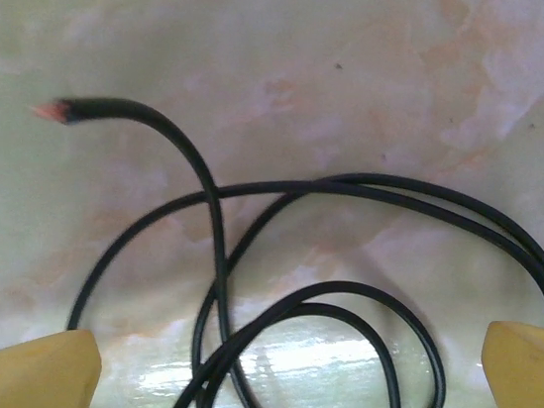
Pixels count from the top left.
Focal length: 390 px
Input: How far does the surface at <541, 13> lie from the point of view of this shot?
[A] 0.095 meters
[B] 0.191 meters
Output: [A]
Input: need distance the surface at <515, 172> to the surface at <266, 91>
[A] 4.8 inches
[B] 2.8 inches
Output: [B]
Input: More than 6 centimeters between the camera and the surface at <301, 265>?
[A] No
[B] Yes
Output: [B]
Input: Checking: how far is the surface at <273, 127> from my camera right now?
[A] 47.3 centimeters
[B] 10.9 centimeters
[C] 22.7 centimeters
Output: [B]
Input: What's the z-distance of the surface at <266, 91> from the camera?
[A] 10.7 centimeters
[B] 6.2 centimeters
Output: [A]
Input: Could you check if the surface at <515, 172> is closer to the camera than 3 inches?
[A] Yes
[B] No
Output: [B]
